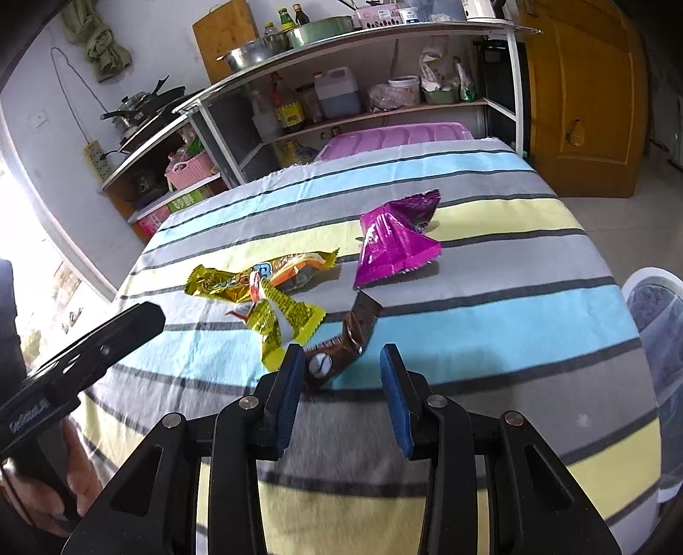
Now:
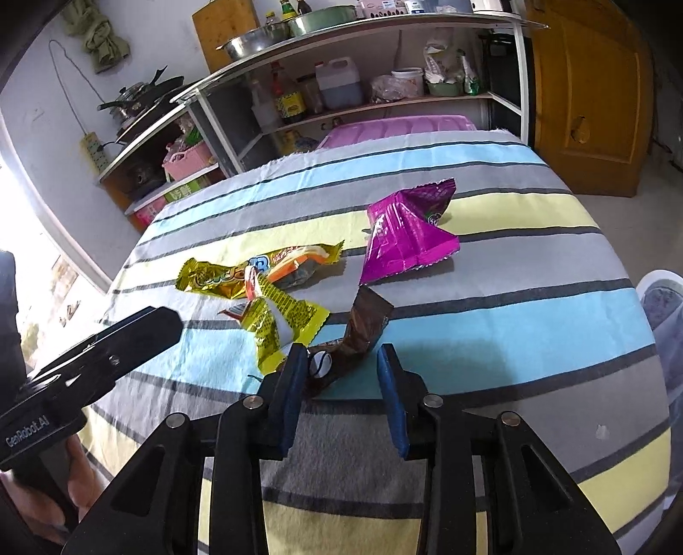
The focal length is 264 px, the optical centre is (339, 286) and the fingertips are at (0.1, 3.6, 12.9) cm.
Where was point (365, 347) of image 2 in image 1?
[360, 344]
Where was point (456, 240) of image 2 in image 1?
[439, 246]
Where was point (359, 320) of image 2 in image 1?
[354, 322]
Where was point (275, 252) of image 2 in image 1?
[277, 259]
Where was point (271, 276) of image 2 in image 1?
[274, 280]
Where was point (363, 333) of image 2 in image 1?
[358, 333]
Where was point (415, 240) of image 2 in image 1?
[402, 246]
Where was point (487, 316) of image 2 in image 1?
[469, 314]
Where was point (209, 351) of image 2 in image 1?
[216, 350]
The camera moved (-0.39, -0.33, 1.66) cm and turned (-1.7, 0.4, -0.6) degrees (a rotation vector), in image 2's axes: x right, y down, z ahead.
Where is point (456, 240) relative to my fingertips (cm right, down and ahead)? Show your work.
In image 1: (439, 246)
Lens distortion: too large to triangulate
Estimated depth ≈ 12.5 cm
Right of the camera ≈ 6.0 cm
Down from the camera ≈ -2.4 cm
From the fingertips = (right, down, depth) - fingertips = (6.0, -2.4, 12.5) - (0.1, 3.6, 12.9) = (5.9, -6.0, -0.4) cm
Between the fingers? no
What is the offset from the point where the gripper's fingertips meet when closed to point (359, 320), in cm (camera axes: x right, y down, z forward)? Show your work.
In image 1: (354, 322)
Lens distortion: small
With the camera's turn undone = (354, 322) rotated by (1.7, -0.4, 0.6) degrees = (352, 314)
Shift in x = 352 - 359 = -7 px, too small to triangulate
Estimated depth ≈ 12.9 cm
Right of the camera = (x - centre x) * depth / focal length = (359 - 339) * 12.9 / 264 = 1.0 cm
Down from the camera = (y - centre y) * depth / focal length = (320 - 286) * 12.9 / 264 = 1.7 cm
From the fingertips = (right, down, depth) - fingertips = (1.0, 1.7, 12.9) - (0.1, 3.6, 12.9) = (0.9, -1.9, 0.0) cm
Between the fingers? no
